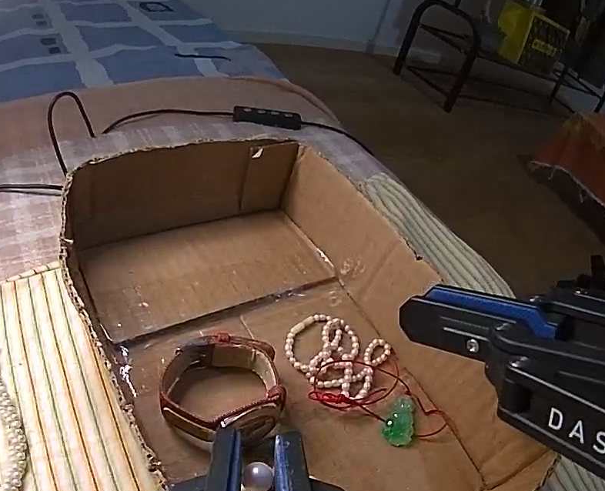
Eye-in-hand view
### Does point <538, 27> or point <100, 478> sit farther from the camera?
point <538, 27>

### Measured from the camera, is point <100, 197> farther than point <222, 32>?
nope

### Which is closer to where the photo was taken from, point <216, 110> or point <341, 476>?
point <341, 476>

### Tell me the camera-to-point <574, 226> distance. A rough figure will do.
136 cm

